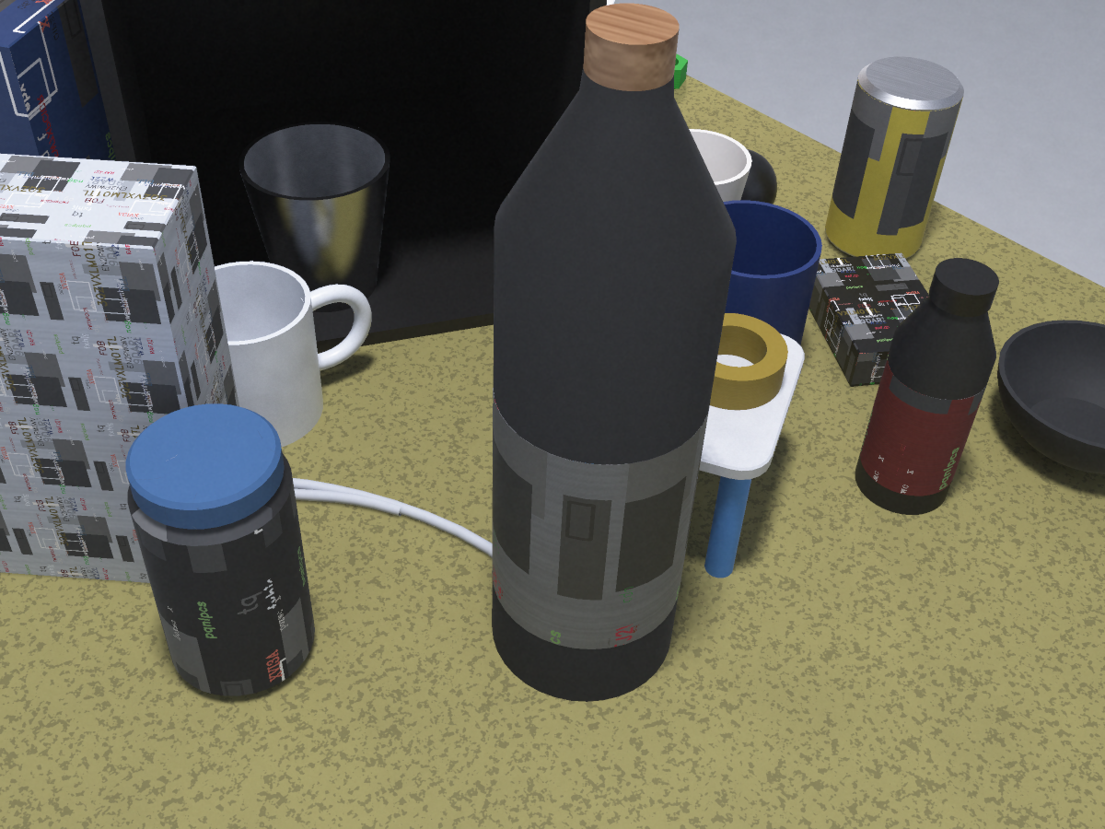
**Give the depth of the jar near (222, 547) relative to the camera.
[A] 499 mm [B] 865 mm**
A

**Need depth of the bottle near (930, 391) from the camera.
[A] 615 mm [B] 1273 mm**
A

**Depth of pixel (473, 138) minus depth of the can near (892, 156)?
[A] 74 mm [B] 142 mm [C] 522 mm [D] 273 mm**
B

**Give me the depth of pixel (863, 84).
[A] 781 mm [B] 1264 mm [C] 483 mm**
A

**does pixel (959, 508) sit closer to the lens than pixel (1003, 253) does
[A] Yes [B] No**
A

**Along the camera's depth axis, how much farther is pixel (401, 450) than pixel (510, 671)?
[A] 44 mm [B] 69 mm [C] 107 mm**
C

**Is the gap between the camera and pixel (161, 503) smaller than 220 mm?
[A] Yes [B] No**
B

